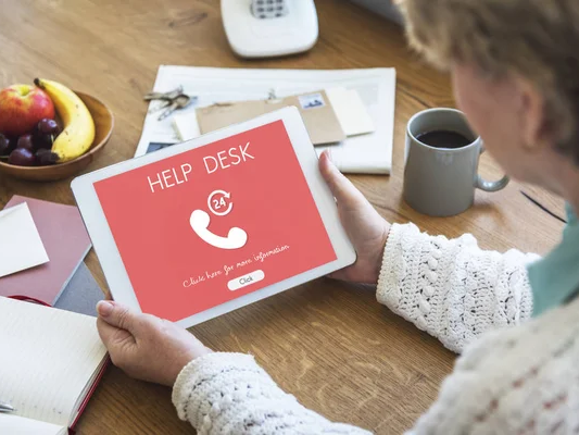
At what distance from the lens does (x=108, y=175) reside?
0.92m

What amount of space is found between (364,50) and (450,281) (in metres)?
0.58

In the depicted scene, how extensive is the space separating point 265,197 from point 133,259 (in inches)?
7.4

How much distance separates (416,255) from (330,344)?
6.3 inches

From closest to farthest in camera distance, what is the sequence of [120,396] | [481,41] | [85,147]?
1. [481,41]
2. [120,396]
3. [85,147]

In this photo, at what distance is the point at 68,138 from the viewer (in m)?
1.08

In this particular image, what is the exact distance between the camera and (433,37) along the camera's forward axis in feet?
1.80

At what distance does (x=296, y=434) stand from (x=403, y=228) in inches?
12.5

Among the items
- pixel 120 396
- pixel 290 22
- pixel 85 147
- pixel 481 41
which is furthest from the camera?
pixel 290 22

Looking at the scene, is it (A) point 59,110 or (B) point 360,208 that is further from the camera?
(A) point 59,110

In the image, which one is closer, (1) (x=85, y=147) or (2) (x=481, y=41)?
(2) (x=481, y=41)

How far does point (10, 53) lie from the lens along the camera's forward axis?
1.32m

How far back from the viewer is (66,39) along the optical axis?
135cm

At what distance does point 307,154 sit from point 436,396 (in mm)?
351

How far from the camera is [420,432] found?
625 millimetres

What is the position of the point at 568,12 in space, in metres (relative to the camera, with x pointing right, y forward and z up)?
(0.18, 0.47, 0.13)

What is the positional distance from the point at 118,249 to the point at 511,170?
50 centimetres

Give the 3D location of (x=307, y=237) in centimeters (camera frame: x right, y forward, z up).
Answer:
(2, 93, -3)

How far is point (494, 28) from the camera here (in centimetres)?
50

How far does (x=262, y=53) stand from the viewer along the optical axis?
128cm

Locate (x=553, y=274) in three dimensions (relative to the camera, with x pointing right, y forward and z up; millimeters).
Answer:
(229, 621, -49)

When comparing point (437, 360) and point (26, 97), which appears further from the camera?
point (26, 97)

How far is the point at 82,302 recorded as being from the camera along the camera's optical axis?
0.93m
